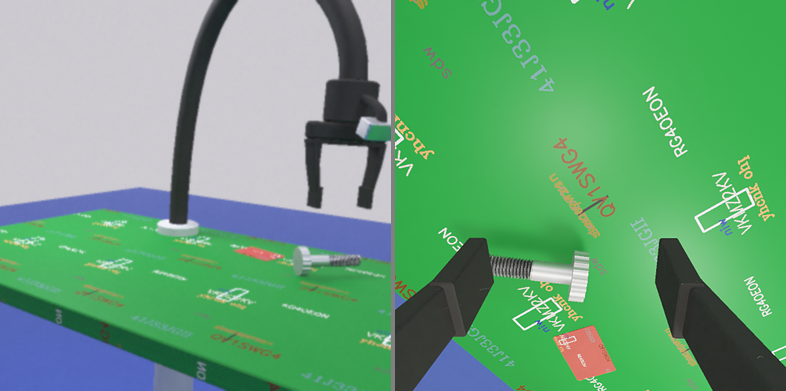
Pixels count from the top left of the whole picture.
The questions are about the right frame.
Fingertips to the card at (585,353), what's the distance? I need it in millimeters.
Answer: 265
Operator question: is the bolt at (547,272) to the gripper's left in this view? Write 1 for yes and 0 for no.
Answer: 1
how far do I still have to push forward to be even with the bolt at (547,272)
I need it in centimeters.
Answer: 9.7
